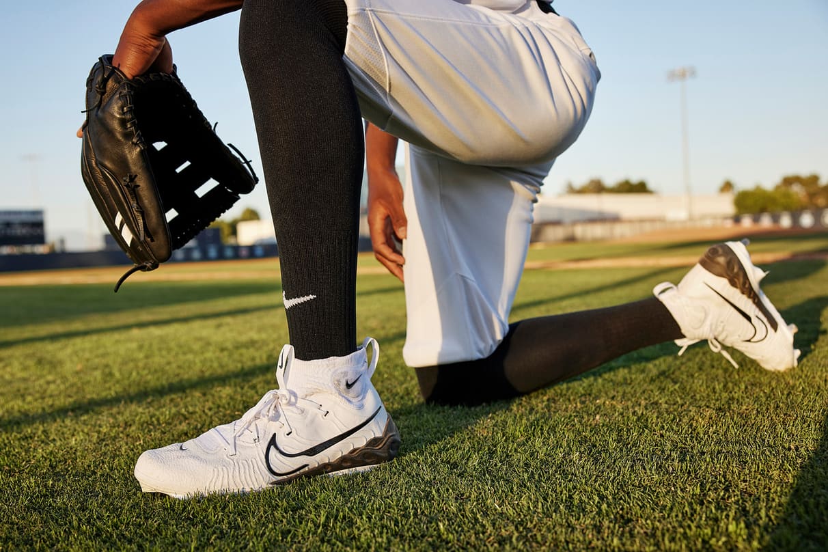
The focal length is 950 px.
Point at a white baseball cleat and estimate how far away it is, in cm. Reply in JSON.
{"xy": [284, 432], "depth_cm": 103.5}
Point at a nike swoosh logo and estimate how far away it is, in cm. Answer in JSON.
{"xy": [312, 449], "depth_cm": 103.5}
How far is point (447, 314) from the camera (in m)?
1.309
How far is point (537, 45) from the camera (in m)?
1.183
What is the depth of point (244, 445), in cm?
103.5
